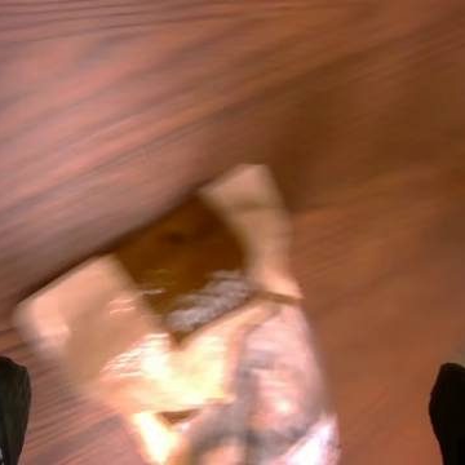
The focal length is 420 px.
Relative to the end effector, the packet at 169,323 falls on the left.
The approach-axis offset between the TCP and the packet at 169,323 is nine centimetres.
